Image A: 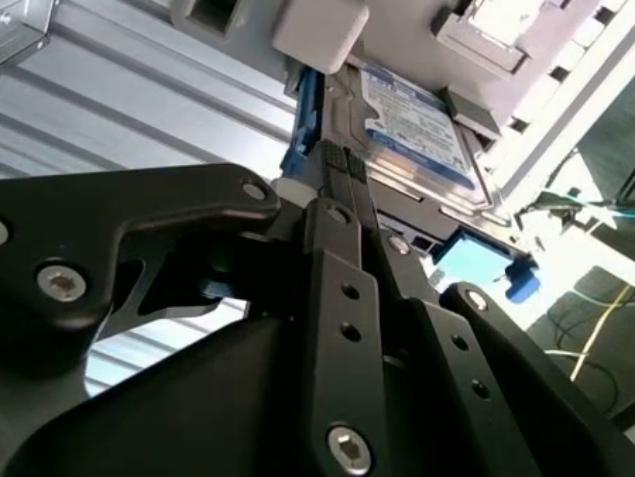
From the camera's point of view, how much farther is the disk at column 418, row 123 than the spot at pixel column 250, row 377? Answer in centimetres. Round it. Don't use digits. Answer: twenty-one centimetres
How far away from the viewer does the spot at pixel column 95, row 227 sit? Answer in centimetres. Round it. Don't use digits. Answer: eight centimetres
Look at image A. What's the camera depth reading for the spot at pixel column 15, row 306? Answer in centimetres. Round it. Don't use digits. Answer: seven centimetres
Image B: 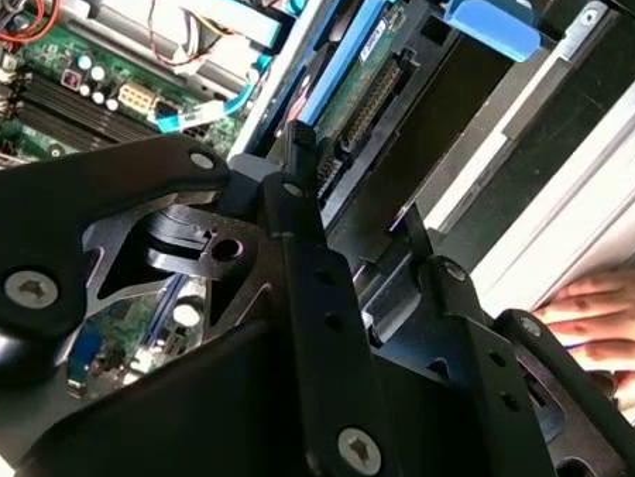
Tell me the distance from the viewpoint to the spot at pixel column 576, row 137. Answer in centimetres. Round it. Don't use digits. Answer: nineteen centimetres
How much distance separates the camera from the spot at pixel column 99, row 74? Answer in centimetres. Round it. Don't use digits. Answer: thirty-three centimetres
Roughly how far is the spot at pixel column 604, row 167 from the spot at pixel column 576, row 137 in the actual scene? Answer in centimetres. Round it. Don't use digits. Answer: twenty-three centimetres
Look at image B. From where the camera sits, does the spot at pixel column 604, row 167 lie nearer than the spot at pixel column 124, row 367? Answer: yes
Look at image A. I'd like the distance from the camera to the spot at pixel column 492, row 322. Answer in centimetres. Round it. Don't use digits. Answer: twelve centimetres
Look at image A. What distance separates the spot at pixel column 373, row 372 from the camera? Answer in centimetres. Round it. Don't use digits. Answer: eight centimetres
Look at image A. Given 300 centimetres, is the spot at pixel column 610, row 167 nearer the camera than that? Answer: yes
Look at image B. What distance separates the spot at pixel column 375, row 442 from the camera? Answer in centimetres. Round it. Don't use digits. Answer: seven centimetres
